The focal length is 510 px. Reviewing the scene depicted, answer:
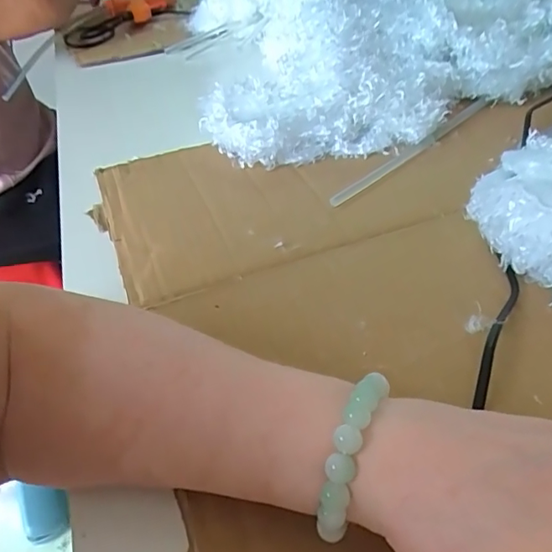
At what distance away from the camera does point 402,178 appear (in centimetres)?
41.8

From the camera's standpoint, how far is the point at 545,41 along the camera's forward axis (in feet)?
1.657

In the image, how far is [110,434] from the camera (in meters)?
0.201

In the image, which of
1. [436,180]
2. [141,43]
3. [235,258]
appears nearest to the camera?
[235,258]

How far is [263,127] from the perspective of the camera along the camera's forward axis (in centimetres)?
42.2

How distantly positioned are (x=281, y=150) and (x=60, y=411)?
0.293 meters

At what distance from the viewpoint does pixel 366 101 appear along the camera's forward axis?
0.446 meters

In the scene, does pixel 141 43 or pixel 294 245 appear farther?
pixel 141 43

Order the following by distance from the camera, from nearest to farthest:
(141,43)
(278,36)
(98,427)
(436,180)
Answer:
(98,427)
(436,180)
(278,36)
(141,43)

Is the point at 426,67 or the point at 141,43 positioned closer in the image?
the point at 426,67

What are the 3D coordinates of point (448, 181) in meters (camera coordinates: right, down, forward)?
(0.140, -0.077, 0.418)

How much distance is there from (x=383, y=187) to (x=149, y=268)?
0.194m

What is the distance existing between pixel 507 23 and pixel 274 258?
354 millimetres

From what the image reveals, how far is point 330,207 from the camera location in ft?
1.292

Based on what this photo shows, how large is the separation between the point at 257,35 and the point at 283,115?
0.303 meters

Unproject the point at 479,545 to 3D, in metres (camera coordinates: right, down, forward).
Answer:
(0.058, 0.078, 0.148)

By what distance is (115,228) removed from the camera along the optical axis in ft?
1.279

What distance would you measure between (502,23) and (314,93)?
0.205 meters

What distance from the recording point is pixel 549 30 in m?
0.512

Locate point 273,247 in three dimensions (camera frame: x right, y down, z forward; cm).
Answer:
(-0.1, -2.0, 35.7)

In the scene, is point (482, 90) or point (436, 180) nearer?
point (436, 180)

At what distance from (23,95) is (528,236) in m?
0.781

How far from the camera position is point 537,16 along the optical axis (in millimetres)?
516
